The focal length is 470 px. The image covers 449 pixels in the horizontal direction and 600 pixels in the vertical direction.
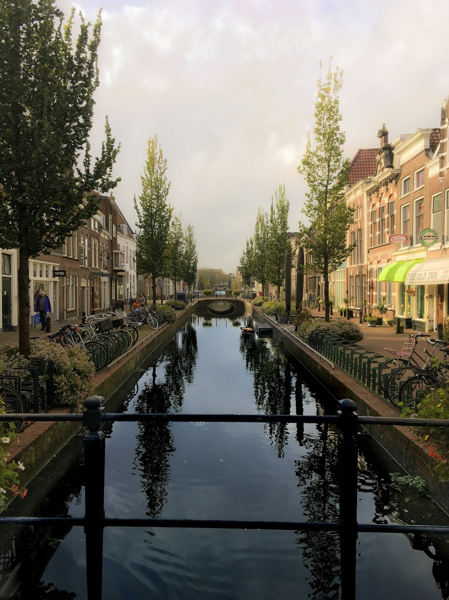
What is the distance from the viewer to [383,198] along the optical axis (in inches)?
1138

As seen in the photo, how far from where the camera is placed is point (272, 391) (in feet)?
39.9

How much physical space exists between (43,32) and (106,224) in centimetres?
4123

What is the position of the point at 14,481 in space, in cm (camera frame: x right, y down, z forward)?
(-171, 147, 384)

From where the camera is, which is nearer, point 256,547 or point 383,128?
point 256,547

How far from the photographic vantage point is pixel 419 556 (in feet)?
14.9

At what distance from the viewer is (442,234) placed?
2033cm

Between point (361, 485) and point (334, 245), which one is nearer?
point (361, 485)

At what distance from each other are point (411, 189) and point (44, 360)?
22.0 meters

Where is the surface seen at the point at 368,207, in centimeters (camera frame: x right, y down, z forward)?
(977, -628, 3189)

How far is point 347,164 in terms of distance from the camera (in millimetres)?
20594

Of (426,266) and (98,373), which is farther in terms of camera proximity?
(426,266)

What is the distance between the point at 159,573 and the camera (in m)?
4.29

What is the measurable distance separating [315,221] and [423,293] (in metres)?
6.69

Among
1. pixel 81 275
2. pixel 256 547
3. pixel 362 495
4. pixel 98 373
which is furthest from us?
pixel 81 275

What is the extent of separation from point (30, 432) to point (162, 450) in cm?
214

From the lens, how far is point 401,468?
21.9 feet

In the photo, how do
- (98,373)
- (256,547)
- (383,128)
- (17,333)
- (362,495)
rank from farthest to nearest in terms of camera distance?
(383,128) > (17,333) > (98,373) > (362,495) > (256,547)

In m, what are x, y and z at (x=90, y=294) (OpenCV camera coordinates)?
(-10.90, -0.42, 38.19)

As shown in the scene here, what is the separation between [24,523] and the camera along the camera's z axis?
2.80 m

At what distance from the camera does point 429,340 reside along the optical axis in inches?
344

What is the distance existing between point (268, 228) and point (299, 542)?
1739 inches

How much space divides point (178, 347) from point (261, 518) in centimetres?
1578
